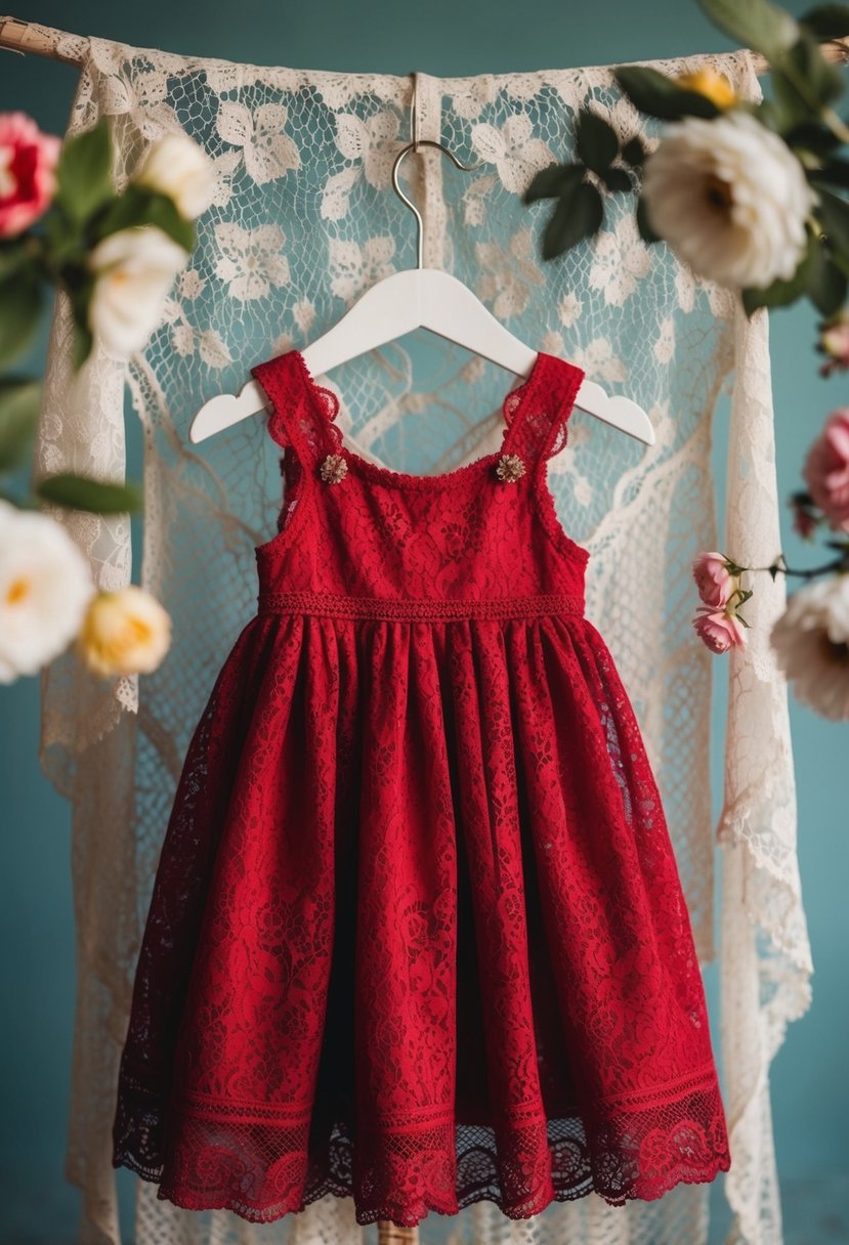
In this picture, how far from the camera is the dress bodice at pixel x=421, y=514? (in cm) 125 cm
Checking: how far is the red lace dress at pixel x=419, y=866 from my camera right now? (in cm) 120 cm
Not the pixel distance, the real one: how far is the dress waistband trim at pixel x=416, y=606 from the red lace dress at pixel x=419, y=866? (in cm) 18 cm
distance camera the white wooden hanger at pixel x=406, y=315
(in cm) 125 cm
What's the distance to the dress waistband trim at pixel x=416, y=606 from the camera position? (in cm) 124 cm
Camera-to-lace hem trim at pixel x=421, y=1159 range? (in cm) 114 cm
